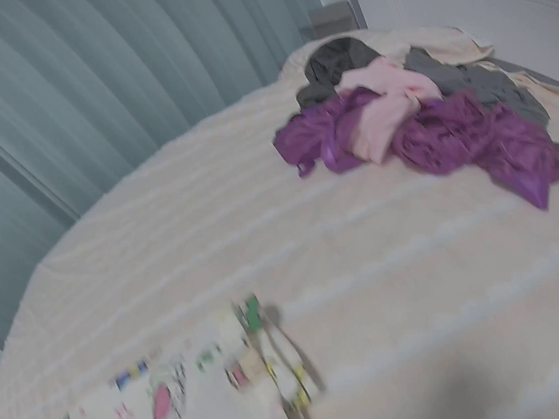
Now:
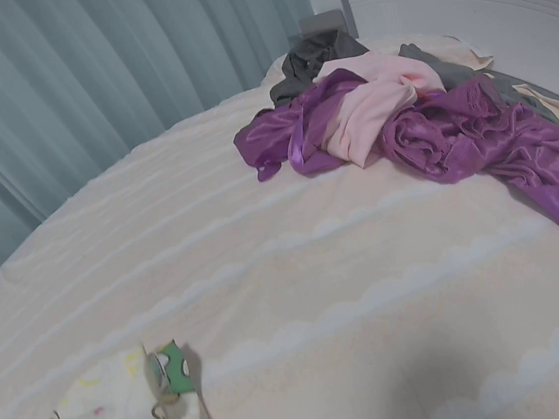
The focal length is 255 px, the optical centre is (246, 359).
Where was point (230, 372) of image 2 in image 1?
[302, 307]
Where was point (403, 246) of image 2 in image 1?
[410, 224]
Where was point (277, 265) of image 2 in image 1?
[325, 240]
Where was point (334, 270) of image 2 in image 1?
[364, 242]
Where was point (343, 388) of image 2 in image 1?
[376, 309]
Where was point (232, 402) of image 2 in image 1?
[307, 324]
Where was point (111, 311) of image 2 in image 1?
[195, 280]
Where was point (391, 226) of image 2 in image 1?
[401, 210]
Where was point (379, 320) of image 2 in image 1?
[395, 270]
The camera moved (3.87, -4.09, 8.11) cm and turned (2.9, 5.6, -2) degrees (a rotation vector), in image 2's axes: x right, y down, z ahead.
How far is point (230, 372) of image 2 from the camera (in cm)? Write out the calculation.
In image 1: (302, 307)
Lens distortion: small
With the camera's turn undone = (302, 307) rotated by (-2.9, -5.6, 2) degrees = (277, 323)
Disparity in y = 323 - 372 = -49 px
Pixels from centre = 323 - 359 = -36 px
Depth = (focal length * move down - pixels from centre * move ahead) / disparity = (255 * (-4.09) - (-36) * 8.11) / (-49) = (-1042.95 - (-291.96)) / (-49) = -750.99 / (-49) = 15.3 cm
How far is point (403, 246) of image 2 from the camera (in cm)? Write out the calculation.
In image 1: (410, 224)
Lens distortion: too large to triangulate
Depth by eye: about 14.1 cm
